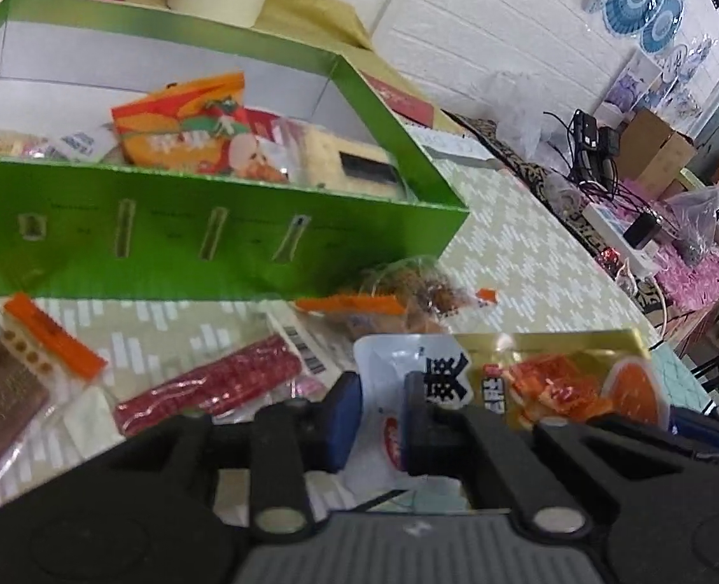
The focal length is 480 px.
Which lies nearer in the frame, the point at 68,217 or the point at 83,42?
the point at 68,217

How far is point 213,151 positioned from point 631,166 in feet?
4.863

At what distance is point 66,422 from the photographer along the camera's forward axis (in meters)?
0.144

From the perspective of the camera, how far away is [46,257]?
0.517 feet

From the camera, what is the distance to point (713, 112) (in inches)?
63.79

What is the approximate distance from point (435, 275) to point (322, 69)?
22.8cm

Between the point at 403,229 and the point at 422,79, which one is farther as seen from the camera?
the point at 422,79

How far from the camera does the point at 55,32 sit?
0.244m

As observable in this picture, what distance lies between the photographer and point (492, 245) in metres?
0.381

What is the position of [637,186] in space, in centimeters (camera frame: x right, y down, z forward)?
(82.0, -31.3, 121.3)

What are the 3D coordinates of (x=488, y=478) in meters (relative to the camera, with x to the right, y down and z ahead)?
(0.022, 0.034, 0.078)

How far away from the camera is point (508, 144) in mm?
899

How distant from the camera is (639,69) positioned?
3.840ft

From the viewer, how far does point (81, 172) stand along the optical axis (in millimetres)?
139

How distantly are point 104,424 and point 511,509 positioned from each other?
137 millimetres

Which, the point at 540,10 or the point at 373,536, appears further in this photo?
the point at 540,10

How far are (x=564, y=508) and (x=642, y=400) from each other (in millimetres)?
89
